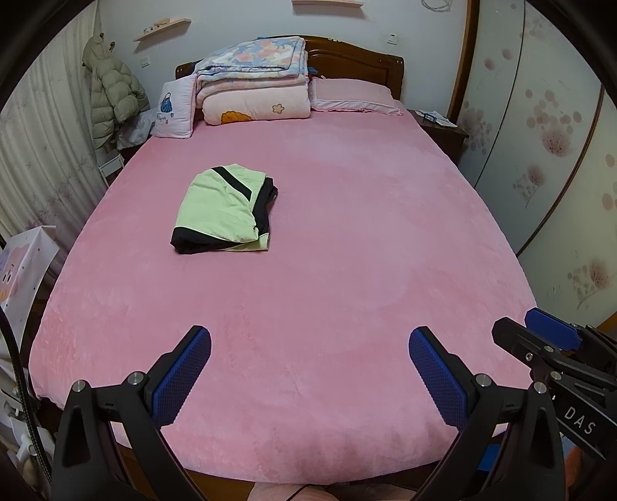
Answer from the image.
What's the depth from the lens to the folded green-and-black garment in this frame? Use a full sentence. The camera is separated from the folded green-and-black garment by 682 mm.
